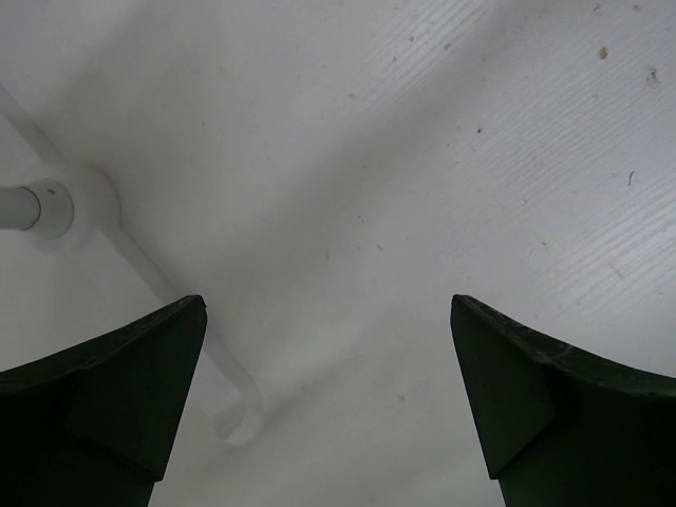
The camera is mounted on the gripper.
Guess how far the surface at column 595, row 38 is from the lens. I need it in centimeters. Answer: 21.2
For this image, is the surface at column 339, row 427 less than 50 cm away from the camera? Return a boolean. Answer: True
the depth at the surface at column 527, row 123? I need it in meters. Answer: 0.223
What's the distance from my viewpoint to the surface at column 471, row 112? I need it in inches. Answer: 8.9
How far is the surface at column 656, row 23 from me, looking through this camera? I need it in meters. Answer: 0.206
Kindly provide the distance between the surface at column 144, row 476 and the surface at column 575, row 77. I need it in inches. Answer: 10.1
